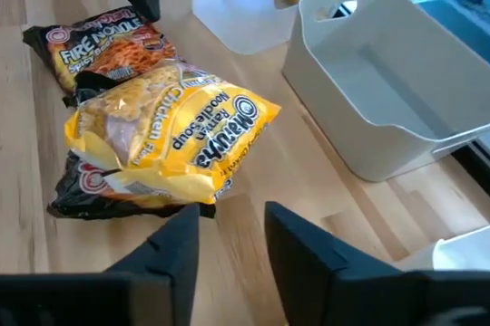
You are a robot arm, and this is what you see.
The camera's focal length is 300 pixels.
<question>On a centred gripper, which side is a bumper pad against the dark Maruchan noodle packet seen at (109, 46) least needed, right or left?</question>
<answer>right</answer>
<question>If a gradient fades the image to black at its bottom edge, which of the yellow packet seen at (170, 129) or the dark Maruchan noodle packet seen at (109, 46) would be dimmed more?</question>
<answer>the yellow packet</answer>
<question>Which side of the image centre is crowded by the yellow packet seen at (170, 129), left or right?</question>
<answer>left</answer>
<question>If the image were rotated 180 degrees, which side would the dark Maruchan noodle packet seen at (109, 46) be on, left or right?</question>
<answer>right</answer>
